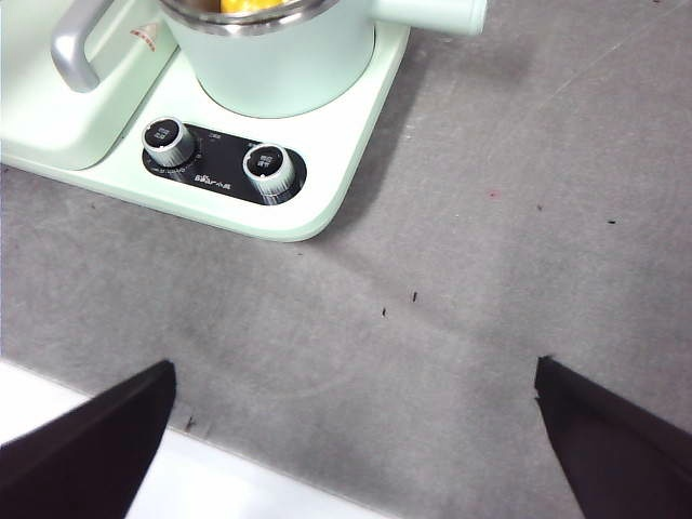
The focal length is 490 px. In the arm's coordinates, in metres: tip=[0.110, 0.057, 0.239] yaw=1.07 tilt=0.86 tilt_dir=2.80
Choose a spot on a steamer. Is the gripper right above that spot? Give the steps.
Steamer: at (276, 65)
Where the gripper would land: (415, 458)
Error right in the picture ≈ -0.076 m
Error up in the picture ≈ 0.243 m
Picture right, in the arm's axes = (cos(yaw), sin(yaw)) = (cos(1.07), sin(1.07)) = (0.480, 0.877)
Picture up, in the arm's axes = (-sin(yaw), cos(yaw)) = (-0.877, 0.480)
Move = error right × picture right + error up × picture up = -0.076 × (0.480, 0.877) + 0.243 × (-0.877, 0.480) = (-0.250, 0.050) m
Goal = tip + move = (0.110, 0.057) + (-0.250, 0.050) = (-0.140, 0.107) m
Length of the move = √((-0.250)² + 0.050²) = 0.255 m
Lined up (within 0.02 m)? 0.255 ≥ 0.02, so no
